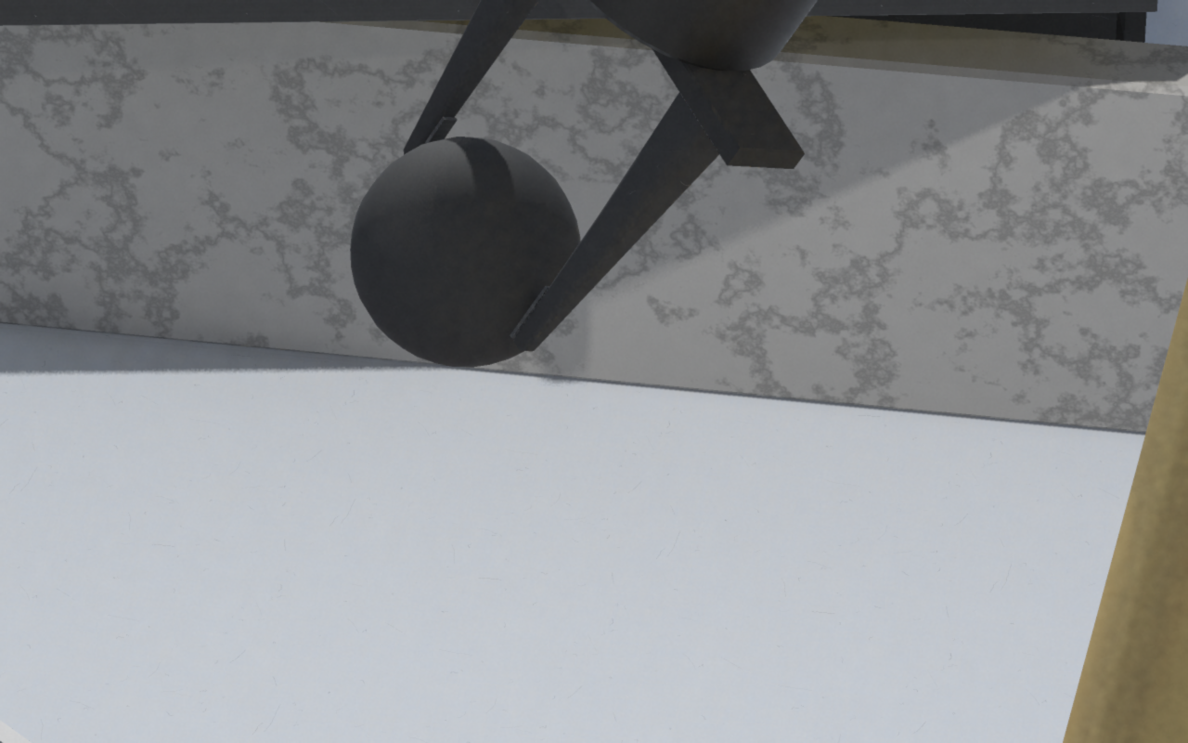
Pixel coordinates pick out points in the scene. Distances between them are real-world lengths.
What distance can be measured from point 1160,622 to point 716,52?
0.20m

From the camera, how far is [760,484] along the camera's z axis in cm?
306.8

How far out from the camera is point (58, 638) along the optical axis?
2954mm

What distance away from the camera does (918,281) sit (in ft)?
10.06

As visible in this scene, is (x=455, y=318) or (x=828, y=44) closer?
(x=455, y=318)

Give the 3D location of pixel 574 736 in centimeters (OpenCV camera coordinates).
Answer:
(-1.1, 20.6, 287.6)

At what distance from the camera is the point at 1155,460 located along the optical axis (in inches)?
40.82

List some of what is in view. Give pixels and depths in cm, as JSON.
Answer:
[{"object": "ball", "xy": [459, 248], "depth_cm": 122.2}]

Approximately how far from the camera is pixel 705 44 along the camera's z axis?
1171 mm

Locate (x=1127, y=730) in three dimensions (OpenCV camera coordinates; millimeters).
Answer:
(112, 75, 1067)

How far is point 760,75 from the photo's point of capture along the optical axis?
9.854 ft

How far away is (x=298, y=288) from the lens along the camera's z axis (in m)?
3.15

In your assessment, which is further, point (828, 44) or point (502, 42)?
point (828, 44)

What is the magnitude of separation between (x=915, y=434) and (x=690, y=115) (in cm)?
193.9

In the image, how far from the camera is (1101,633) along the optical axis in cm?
107.5

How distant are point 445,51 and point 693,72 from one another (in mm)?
1866

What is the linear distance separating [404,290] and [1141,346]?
1876 mm

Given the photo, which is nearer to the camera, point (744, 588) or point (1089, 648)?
point (1089, 648)
